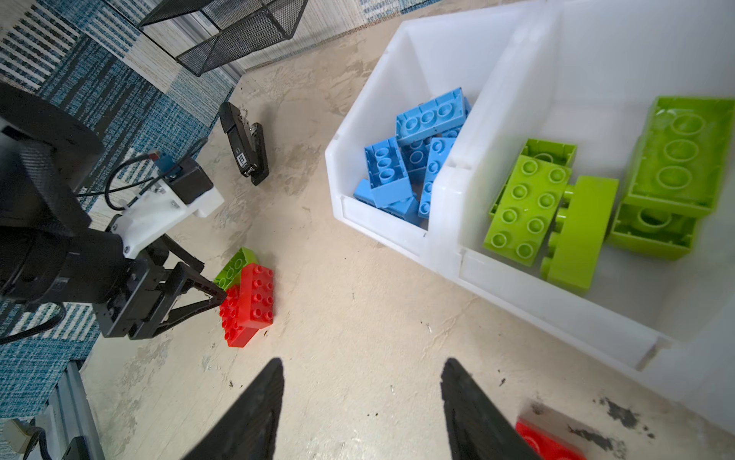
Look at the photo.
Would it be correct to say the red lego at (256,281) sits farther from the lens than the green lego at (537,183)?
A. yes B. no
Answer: A.
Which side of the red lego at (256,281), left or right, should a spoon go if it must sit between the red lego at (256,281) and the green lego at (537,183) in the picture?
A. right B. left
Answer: A.
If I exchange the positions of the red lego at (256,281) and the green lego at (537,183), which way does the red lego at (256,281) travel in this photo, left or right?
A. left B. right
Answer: B.
